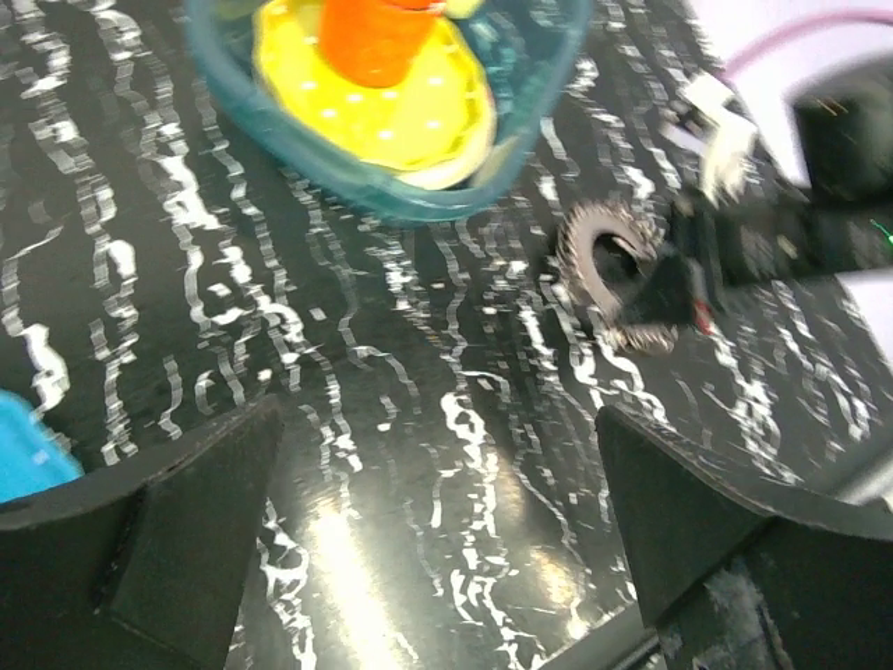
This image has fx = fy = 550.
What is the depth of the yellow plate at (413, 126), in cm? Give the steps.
Physical size ≈ 19.8 cm
Edges: (258, 71), (490, 105)
Size in pixels = sqrt((490 - 258)^2 + (105 - 71)^2) = 234 px
Distance from the camera = focal length * physical size / size in pixels = 550 * 19.8 / 234 = 46.5 cm
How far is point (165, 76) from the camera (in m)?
0.412
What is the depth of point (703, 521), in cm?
8.6
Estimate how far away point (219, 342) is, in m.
0.366
